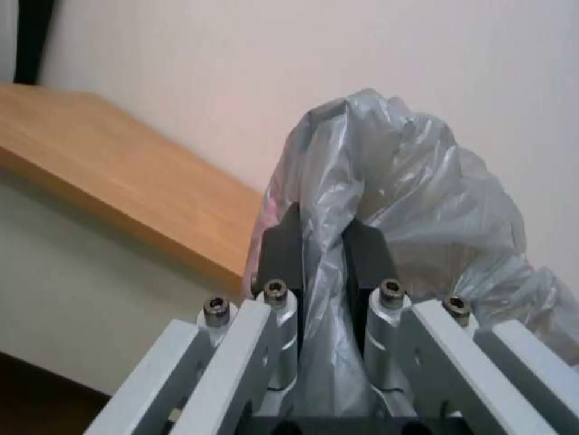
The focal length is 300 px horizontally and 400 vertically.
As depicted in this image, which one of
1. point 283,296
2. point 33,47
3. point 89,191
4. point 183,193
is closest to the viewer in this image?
point 283,296

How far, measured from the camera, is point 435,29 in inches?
22.97

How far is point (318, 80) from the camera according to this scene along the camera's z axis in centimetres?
58.0

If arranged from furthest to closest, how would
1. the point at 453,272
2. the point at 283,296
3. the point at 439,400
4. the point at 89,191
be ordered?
the point at 89,191 → the point at 453,272 → the point at 283,296 → the point at 439,400

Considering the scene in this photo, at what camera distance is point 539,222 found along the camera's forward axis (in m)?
0.69

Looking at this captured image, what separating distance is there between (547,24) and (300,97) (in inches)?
20.77

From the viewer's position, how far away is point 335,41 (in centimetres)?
57.0

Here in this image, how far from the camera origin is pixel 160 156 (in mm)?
442

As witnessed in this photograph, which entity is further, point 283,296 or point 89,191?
point 89,191

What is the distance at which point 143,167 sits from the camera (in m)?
0.37

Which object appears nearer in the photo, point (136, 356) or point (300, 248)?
point (300, 248)

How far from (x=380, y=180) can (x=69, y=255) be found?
0.28 meters

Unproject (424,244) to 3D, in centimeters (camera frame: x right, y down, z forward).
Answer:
(6.5, 1.0, 14.2)

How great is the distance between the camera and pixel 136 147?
0.42 meters

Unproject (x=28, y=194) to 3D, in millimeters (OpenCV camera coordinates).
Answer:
(-229, -15, 252)

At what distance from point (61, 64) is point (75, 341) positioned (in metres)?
0.44

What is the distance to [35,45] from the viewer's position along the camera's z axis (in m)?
0.51

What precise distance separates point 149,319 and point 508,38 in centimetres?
75.8

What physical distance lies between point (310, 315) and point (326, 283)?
11mm

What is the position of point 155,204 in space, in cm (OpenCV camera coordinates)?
(-13.9, -1.0, 30.0)

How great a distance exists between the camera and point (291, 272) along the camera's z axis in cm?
10.4

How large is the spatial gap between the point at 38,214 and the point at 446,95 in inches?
26.78

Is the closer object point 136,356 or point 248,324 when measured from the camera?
point 248,324
